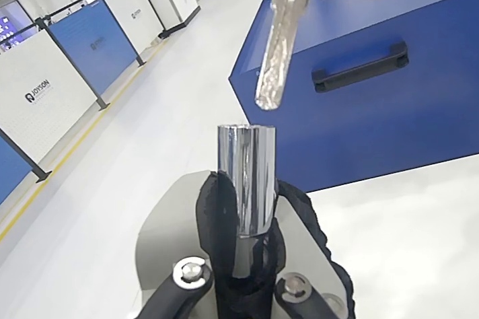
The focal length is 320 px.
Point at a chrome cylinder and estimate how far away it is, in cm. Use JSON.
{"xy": [245, 180], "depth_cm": 11.0}
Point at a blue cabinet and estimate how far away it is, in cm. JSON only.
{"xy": [374, 73], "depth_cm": 47.0}
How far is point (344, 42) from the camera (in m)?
0.477
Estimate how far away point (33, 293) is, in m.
1.830
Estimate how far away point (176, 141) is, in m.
2.457
